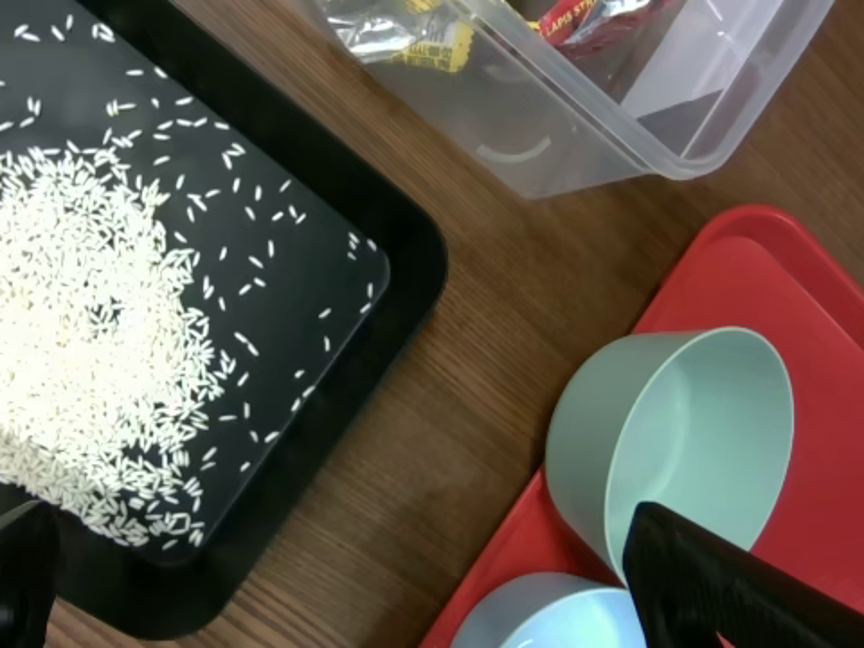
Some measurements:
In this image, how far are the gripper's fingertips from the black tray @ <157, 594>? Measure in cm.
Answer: Approximately 16.4 centimetres.
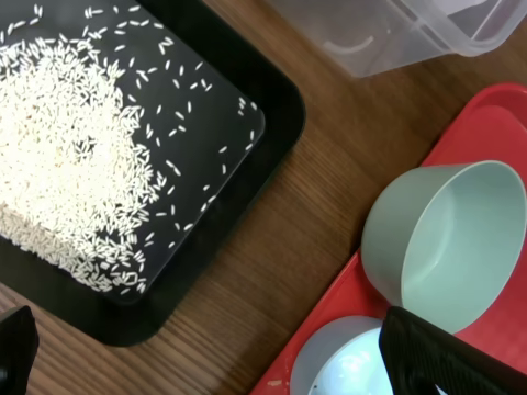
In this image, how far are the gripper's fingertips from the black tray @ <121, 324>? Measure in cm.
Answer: Approximately 14.4 centimetres.
